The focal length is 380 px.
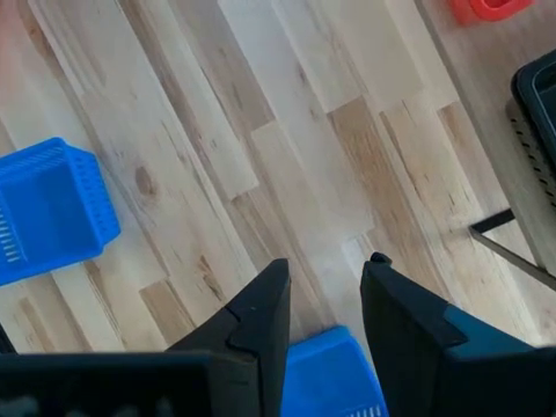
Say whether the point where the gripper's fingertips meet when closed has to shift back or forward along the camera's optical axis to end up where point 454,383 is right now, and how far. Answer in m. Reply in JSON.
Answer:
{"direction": "back", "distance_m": 0.052}

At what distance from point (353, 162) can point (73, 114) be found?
0.970 feet

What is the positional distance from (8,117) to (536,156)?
485 millimetres

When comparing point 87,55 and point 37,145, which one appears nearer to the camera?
point 37,145

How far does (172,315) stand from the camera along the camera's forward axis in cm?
41.2

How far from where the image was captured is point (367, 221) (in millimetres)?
362

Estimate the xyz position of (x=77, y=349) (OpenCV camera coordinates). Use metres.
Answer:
(-0.233, 0.163, 0.440)

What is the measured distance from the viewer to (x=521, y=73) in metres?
0.141

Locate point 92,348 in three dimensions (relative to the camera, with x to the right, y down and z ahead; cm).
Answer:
(-21.4, 16.1, 43.6)

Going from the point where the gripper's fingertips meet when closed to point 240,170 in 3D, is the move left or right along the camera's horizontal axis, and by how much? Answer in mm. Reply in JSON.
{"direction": "left", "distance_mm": 51}

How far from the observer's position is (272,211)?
0.377 m

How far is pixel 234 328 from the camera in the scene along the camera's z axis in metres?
0.065

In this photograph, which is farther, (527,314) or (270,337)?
(527,314)

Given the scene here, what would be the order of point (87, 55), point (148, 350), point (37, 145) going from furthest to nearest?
point (148, 350) → point (87, 55) → point (37, 145)

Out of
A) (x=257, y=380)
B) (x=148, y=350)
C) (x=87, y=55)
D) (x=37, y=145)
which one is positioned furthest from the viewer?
(x=148, y=350)

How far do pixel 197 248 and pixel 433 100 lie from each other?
0.894 feet

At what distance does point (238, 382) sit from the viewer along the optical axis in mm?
44

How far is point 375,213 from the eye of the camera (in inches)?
14.15

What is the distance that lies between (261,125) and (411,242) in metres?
0.185

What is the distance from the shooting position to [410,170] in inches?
13.73

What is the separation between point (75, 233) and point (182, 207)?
12.8cm

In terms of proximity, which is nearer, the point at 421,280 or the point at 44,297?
the point at 421,280

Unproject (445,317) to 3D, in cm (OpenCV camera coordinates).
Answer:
(3.1, 2.0, 6.9)

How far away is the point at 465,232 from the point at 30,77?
47.0 centimetres

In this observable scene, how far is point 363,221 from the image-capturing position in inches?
14.27

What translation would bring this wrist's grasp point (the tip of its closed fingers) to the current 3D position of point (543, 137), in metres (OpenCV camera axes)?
(0.092, -0.048, 0.037)

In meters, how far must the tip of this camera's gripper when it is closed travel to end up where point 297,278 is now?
0.278
